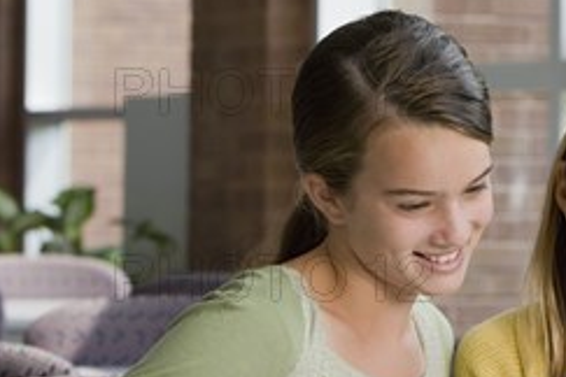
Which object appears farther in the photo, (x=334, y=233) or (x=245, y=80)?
(x=245, y=80)

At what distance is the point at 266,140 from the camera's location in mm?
10012

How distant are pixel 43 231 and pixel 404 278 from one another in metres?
9.48

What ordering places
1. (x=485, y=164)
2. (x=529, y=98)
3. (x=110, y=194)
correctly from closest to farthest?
(x=485, y=164) → (x=529, y=98) → (x=110, y=194)

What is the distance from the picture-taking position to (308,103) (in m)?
3.40

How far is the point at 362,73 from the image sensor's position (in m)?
3.31

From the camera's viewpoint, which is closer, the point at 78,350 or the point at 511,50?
the point at 78,350

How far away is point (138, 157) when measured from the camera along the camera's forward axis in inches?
436

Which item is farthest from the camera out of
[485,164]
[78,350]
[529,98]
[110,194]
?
[110,194]

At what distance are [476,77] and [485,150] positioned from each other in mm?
114

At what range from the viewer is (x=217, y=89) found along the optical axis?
33.9 feet

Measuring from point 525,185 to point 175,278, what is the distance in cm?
147

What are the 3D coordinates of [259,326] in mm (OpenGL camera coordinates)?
(-22, -128, -3184)

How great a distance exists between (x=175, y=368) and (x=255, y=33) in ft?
22.8

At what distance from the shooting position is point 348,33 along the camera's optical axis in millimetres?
3372

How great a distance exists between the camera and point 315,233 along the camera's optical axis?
3.48m

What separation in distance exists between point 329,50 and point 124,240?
7.71m

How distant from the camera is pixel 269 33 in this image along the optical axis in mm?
9926

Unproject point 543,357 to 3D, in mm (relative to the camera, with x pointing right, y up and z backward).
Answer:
(267, -173, -3523)

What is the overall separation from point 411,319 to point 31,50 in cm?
988

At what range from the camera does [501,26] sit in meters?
9.04

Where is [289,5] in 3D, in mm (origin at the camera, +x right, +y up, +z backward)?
(20, 528, -9936)
